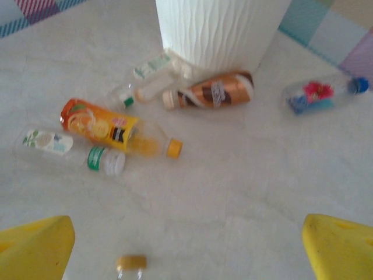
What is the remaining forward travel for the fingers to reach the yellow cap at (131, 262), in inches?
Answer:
5.1 in
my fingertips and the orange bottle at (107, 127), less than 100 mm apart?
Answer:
No
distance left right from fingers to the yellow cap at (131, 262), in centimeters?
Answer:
Left: 7.1 cm
